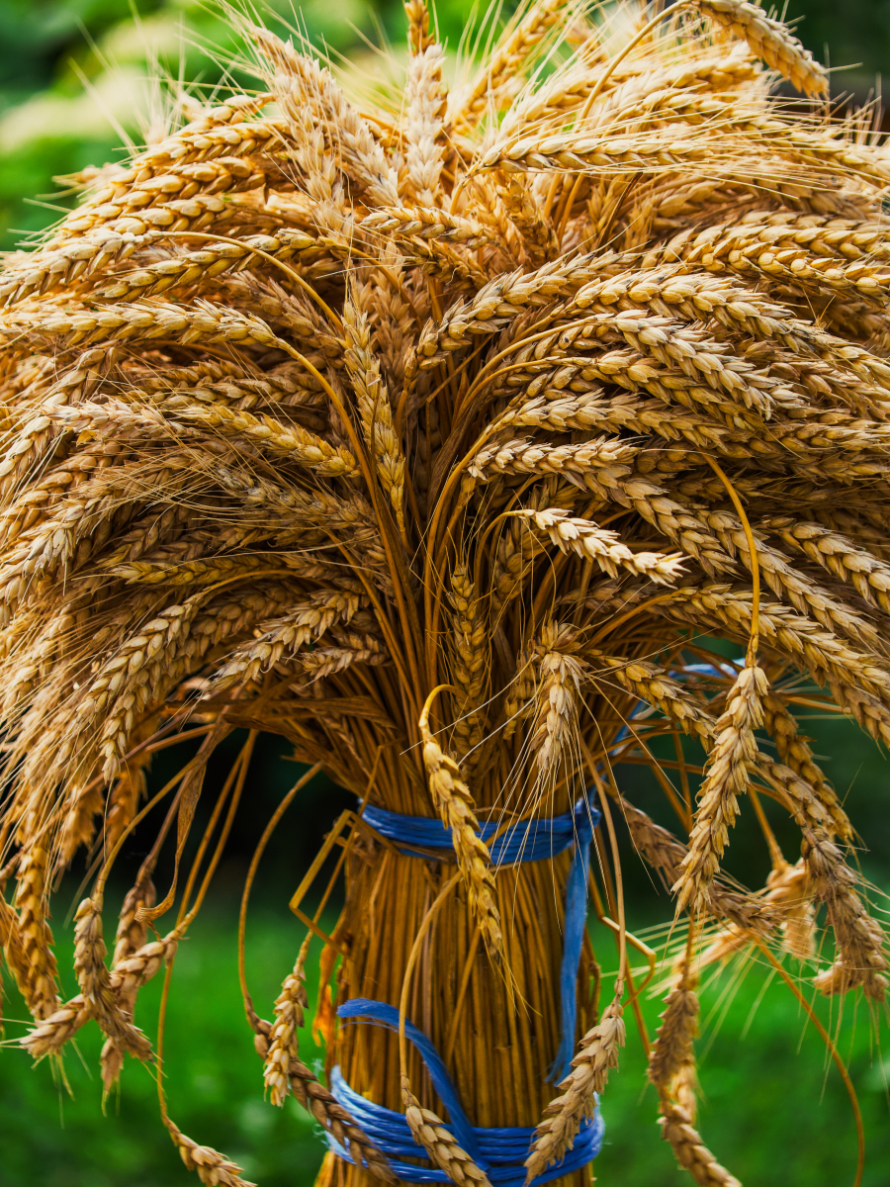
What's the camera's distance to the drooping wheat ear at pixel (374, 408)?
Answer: 48.7 centimeters
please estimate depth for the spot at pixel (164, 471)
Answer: 49.4 centimeters
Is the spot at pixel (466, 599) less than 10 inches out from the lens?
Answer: no
